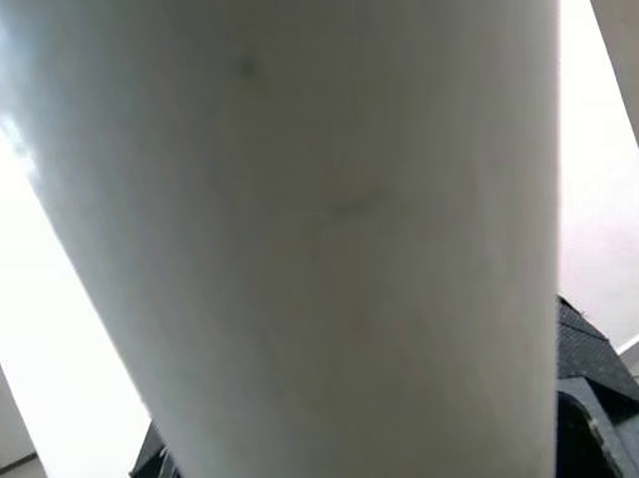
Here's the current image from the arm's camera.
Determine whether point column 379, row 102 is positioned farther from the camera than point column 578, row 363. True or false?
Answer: false
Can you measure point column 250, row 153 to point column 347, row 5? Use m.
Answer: 0.015m
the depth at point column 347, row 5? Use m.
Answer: 0.043m
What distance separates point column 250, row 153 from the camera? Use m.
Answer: 0.046m
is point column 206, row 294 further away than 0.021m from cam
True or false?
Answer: true
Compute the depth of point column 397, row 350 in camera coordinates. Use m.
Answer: 0.056m
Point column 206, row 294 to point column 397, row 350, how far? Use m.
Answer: 0.022m
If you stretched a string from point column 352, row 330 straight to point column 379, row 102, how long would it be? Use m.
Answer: 0.024m
